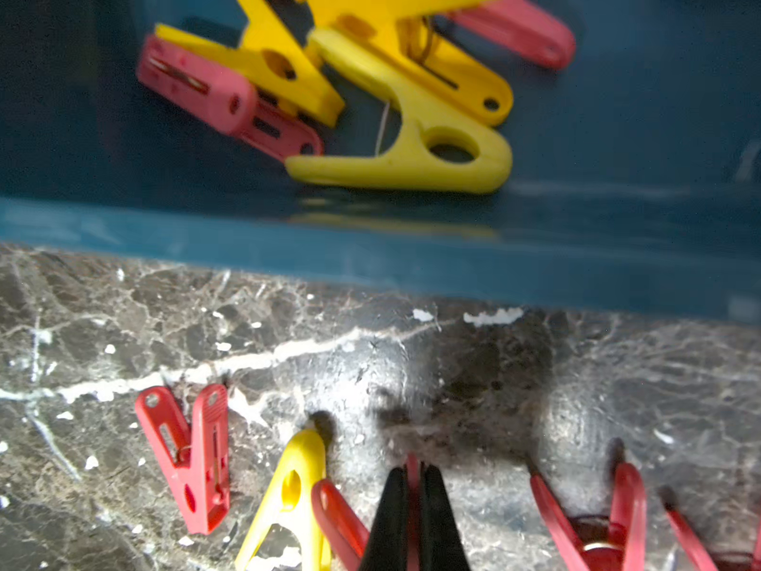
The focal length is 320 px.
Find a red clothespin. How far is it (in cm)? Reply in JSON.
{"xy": [202, 86], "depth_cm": 8.1}
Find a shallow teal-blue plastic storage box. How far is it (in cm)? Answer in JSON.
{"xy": [684, 197], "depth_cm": 7.9}
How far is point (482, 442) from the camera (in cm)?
10.7
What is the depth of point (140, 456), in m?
0.139
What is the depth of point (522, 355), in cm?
10.0
